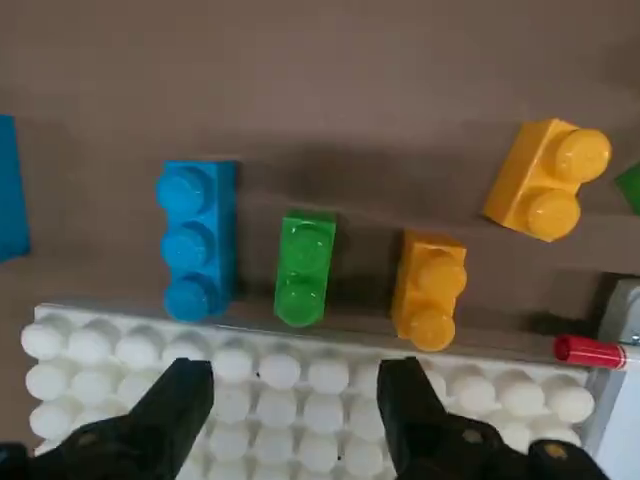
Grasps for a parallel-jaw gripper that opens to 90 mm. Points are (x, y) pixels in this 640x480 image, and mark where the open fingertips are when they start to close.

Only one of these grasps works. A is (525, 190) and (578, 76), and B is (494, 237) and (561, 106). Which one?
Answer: B

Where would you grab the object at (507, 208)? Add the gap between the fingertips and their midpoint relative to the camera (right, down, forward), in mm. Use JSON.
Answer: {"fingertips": [[499, 164], [580, 194]], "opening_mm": 52, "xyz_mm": [126, -37, 223]}

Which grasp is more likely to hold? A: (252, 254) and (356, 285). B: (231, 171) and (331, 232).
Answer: A

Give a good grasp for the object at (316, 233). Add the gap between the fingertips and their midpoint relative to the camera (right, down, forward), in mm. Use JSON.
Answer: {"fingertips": [[263, 256], [346, 267]], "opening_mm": 52, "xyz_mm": [-11, 11, 243]}

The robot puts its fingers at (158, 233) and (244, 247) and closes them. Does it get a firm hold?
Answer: Yes

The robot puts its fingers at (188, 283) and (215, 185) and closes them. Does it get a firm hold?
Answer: No

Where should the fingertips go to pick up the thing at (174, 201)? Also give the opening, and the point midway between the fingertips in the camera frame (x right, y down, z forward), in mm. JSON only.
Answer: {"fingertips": [[149, 235], [254, 237]], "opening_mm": 66, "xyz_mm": [-75, -5, 239]}

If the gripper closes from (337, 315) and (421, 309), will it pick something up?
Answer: No

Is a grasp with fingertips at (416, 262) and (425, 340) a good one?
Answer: No

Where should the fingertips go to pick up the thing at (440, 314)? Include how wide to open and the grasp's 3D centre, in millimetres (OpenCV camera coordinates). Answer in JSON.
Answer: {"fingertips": [[384, 280], [465, 291]], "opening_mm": 51, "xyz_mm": [64, 26, 243]}

